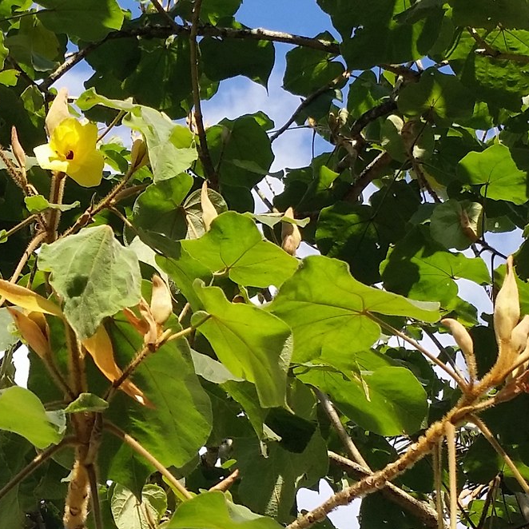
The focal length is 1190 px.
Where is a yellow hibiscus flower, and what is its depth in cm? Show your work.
Pixel: (73, 152)
Endpoints: (52, 132), (101, 180)
Size in the image = √((101 − 52)² + (180 − 132)²) = 69 px
Physical size ≈ 4.9 cm
Distance = focal length × physical size ÷ size in the image = 1190 × 4.9 ÷ 69 = 84.5 cm
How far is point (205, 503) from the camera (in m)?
0.67
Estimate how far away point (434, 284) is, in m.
1.26
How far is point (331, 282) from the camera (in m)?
0.78
